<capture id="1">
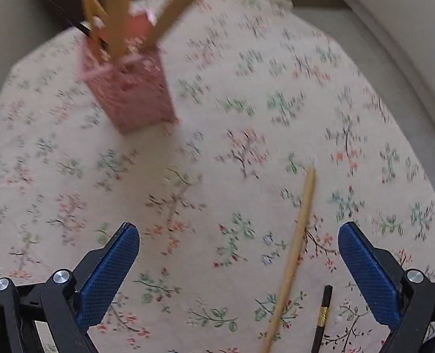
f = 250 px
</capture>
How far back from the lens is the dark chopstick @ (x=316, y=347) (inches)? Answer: 6.9
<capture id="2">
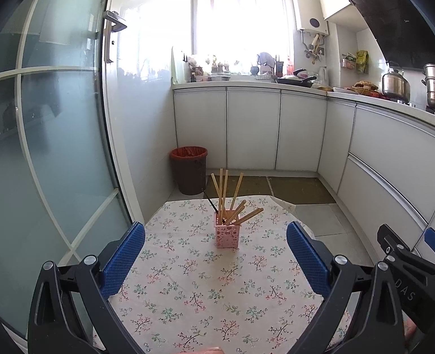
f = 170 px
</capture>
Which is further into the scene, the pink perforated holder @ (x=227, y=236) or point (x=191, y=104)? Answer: point (x=191, y=104)
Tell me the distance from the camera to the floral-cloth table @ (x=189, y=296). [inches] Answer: 14.2
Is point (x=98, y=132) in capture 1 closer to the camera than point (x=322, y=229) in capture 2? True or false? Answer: true
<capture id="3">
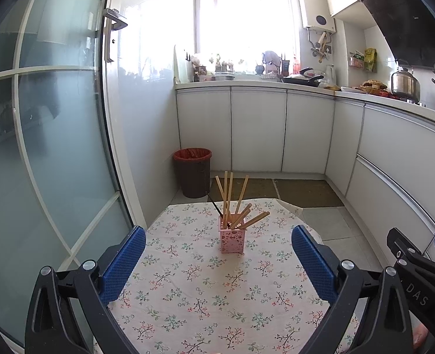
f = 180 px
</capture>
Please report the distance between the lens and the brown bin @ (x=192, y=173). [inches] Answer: 45.8
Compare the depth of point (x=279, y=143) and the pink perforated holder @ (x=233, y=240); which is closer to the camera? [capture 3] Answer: pink perforated holder @ (x=233, y=240)
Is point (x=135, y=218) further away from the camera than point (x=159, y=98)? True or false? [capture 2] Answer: false
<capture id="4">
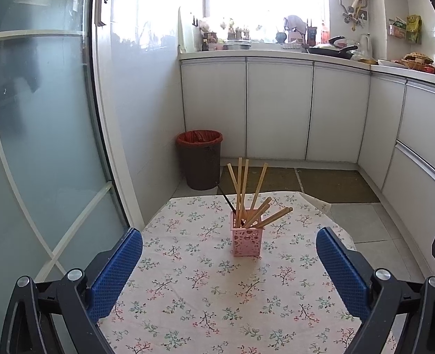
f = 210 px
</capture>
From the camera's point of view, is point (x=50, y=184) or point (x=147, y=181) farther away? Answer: point (x=147, y=181)
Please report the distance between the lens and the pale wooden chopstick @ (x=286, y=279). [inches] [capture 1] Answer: 8.0
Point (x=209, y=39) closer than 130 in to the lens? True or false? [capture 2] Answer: true
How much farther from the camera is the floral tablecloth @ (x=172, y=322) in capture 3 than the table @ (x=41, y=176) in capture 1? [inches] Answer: 2.4
